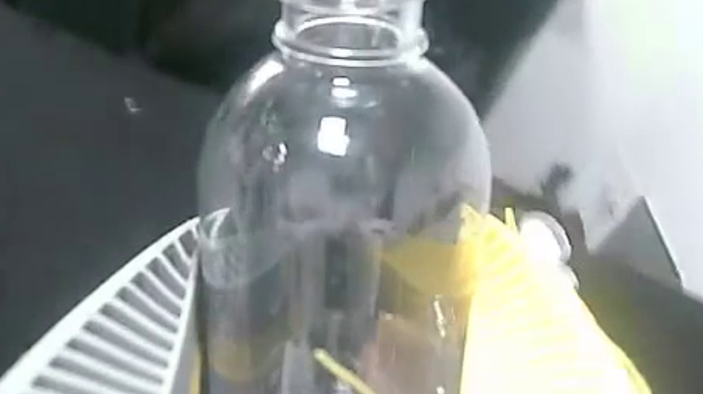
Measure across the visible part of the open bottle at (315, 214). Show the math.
Physical span ~ 3.8 cm
Edge pixels: (202, 214), (464, 214)
Span in pixels = 464 - 202 = 262 px
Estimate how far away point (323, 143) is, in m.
0.092
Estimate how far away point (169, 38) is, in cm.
68.2
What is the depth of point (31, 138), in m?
0.422
